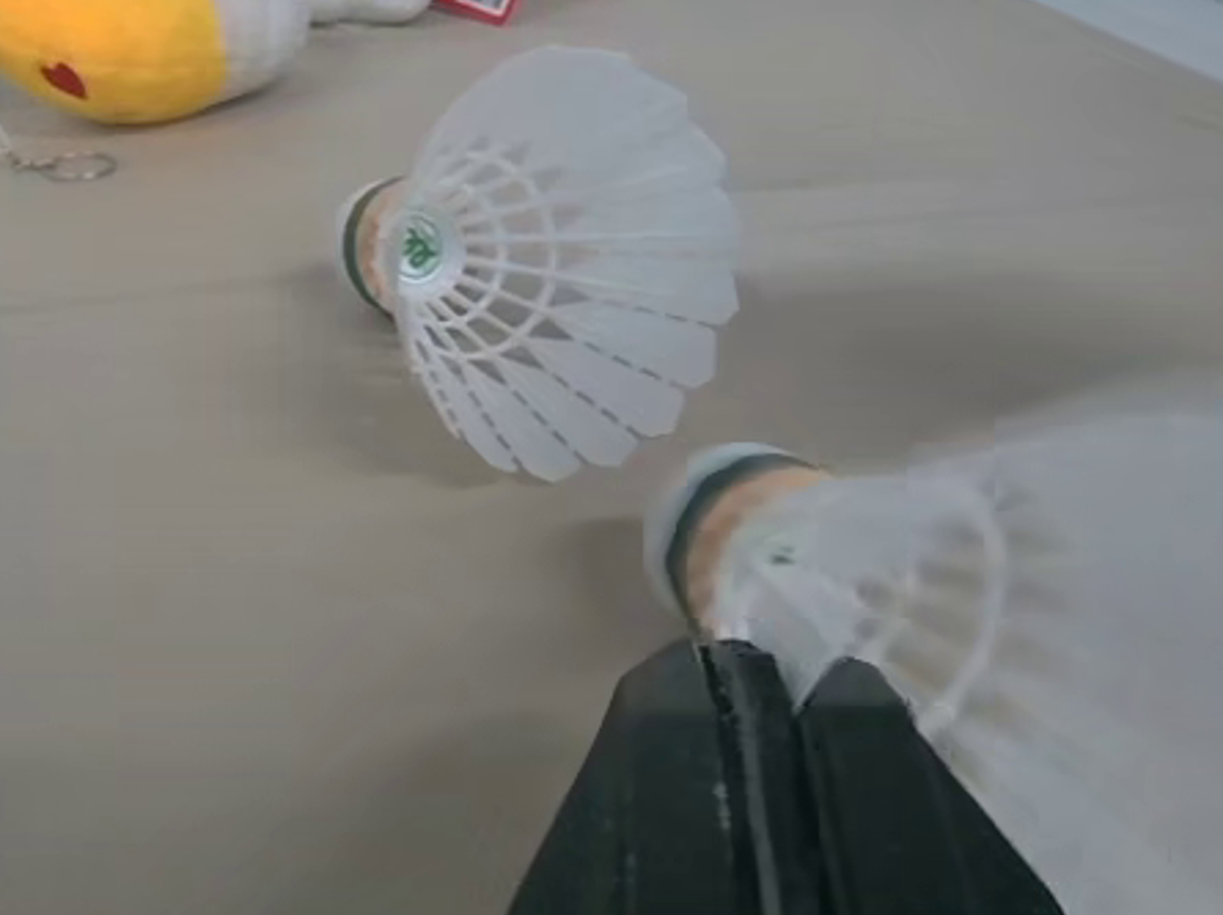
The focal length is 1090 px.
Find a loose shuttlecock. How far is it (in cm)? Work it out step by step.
Location: (559, 259)
Edges: (458, 98), (673, 428)
Span in the image = √((673 − 458)² + (428 − 98)²) = 394 px
Physical span ≈ 6.1 cm
Distance from the camera = focal length × physical span / span in the image = 1090 × 6.1 / 394 = 16.9 cm
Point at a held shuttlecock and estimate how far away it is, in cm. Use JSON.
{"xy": [1056, 658], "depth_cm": 11.5}
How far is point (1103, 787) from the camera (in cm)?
10.9
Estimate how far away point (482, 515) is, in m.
0.167
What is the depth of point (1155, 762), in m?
0.108
